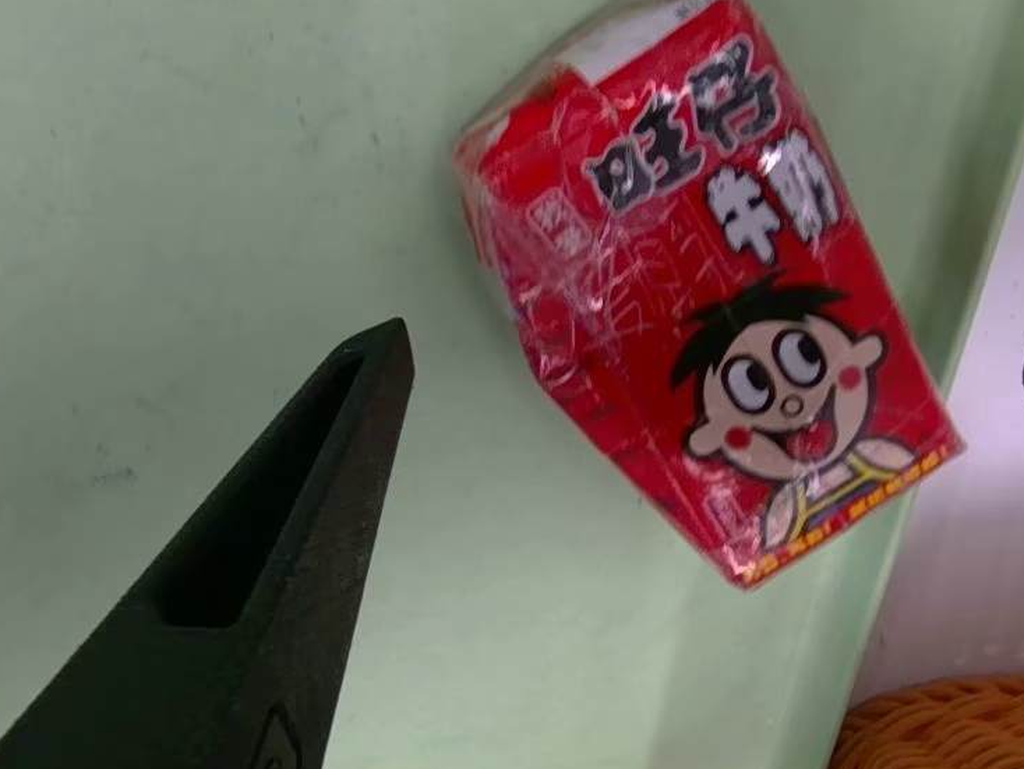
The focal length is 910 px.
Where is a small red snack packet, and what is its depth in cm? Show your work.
Location: (659, 210)
Endpoints: (574, 34), (814, 545)
Size in pixels = √((814 − 574)² + (545 − 34)²) = 565 px
Actual size ≈ 9.1 cm
Distance from the camera = focal length × actual size / size in pixels = 910 × 9.1 / 565 = 14.7 cm
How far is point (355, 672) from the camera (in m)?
0.175
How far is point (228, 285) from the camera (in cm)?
14.1
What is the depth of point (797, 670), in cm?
21.4
